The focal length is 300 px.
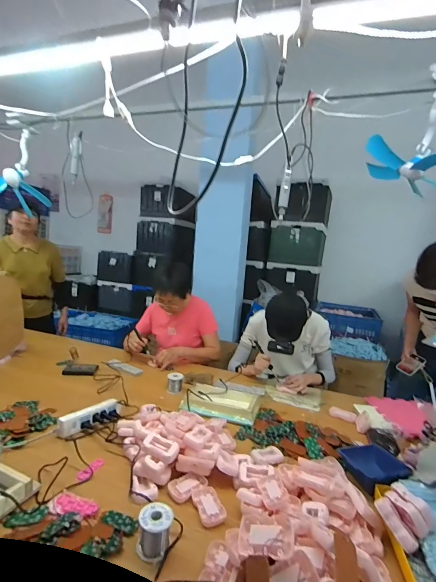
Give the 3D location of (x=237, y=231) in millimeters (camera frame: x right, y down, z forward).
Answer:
(180, -543, 2761)

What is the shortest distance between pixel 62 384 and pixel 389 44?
159.6 cm

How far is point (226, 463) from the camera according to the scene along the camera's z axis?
2.393 ft

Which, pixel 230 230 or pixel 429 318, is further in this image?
pixel 230 230

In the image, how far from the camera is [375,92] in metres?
0.994

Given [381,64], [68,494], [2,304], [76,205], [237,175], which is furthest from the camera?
[237,175]

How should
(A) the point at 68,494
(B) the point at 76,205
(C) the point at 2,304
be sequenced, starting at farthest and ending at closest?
(B) the point at 76,205 > (C) the point at 2,304 > (A) the point at 68,494

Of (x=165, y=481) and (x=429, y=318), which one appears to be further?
(x=429, y=318)

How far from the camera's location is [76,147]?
52.96 inches

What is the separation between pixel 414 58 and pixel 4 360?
1.830 m

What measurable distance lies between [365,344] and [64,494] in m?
2.466

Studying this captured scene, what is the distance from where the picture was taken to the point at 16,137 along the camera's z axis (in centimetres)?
152.2

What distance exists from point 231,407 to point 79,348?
799mm

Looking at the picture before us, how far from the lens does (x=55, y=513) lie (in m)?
0.608

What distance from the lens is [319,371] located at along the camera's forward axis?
1472 millimetres

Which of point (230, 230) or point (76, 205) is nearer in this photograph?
point (76, 205)

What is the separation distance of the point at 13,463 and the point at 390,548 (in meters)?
0.849

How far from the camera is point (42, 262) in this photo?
182.9 cm

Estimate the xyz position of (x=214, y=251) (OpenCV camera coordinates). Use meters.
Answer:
(-0.037, -0.372, 2.870)

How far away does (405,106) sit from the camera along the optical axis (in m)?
1.001

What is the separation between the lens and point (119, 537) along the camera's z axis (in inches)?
22.43

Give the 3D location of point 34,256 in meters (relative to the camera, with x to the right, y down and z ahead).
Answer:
(-1.090, -0.207, 1.811)

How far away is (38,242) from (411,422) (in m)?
2.085
